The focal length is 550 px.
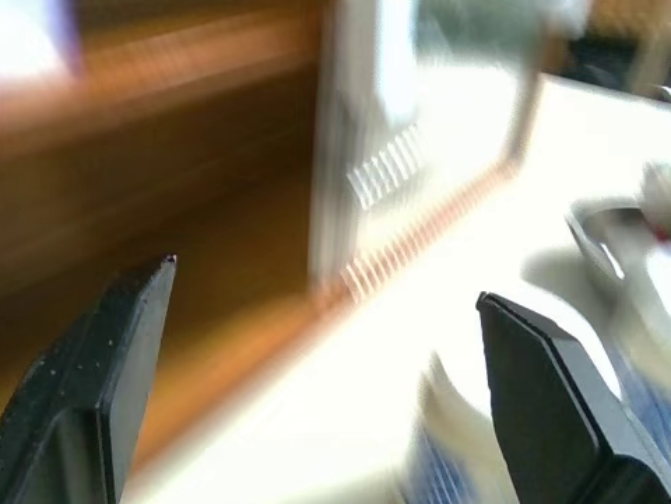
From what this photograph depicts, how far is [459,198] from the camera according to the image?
1.336 feet

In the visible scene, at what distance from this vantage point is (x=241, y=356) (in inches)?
11.83

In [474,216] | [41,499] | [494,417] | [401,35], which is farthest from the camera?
[474,216]

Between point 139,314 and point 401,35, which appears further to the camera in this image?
point 401,35

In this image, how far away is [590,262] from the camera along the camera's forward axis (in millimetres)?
371

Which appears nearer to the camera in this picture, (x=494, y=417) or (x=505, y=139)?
(x=494, y=417)

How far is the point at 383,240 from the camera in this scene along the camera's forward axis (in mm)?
335

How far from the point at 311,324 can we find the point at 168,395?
92 mm

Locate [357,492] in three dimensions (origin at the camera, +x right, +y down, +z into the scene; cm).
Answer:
(0.9, 10.4, 23.9)

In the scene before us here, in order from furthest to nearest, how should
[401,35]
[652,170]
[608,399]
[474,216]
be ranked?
[474,216] > [652,170] > [401,35] > [608,399]

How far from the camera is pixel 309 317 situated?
32.9 cm

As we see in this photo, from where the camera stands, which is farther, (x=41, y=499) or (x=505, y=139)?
(x=505, y=139)

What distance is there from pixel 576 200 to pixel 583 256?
0.293ft

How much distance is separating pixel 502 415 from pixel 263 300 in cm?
24.6

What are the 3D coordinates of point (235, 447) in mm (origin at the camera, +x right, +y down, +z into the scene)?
(-47, 92, 256)

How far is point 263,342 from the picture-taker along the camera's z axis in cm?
30.9

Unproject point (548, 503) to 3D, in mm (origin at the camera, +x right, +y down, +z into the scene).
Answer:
(32, 38, 86)

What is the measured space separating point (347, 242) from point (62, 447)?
0.754ft

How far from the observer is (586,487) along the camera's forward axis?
78 mm

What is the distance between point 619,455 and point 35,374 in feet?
0.255

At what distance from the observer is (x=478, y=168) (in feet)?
1.371

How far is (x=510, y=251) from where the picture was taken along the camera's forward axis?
398 mm

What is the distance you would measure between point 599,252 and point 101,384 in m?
0.359
